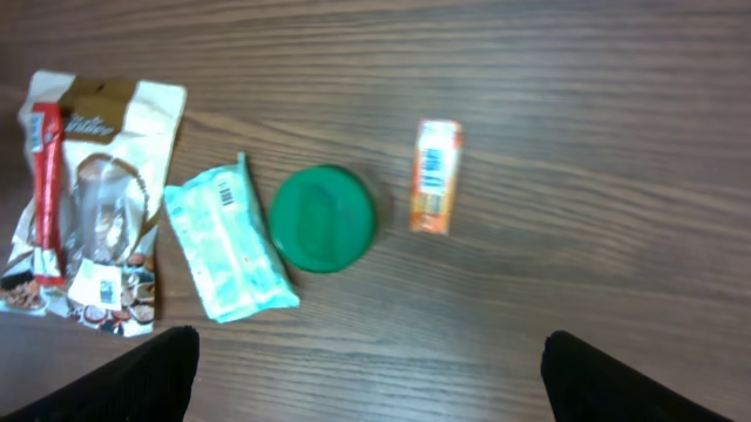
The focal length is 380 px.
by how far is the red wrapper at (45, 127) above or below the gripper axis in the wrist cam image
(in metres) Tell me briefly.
0.002 metres up in the tool frame.
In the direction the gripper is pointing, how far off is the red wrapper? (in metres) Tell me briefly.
Around 0.246 metres forward.
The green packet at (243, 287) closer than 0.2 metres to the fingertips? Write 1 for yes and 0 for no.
0
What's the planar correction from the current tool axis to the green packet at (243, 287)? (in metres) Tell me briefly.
Move 0.106 metres left and 0.115 metres down.
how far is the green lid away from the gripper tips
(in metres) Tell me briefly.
Close to 0.137 metres.
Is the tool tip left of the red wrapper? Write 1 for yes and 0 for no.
0
